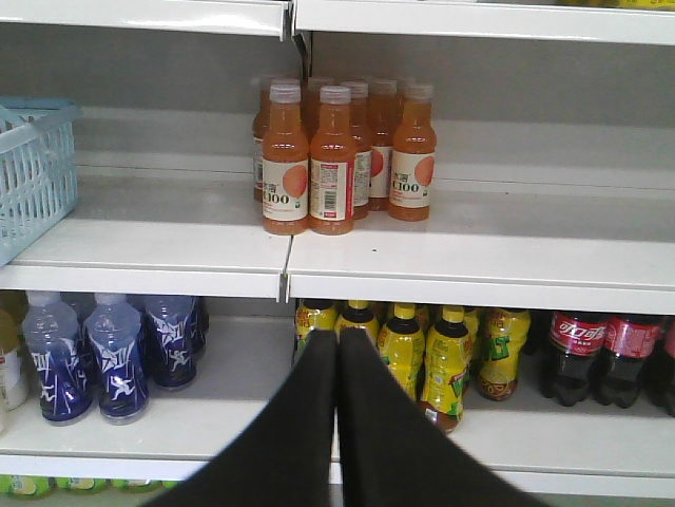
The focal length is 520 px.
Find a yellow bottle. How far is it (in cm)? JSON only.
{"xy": [357, 316], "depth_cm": 76.6}
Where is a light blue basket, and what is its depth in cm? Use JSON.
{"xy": [38, 182], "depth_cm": 65.6}
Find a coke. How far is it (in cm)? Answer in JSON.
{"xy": [573, 345], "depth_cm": 81.7}
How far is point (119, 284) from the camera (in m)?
0.624
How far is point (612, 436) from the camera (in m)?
0.806
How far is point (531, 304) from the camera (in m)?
0.633
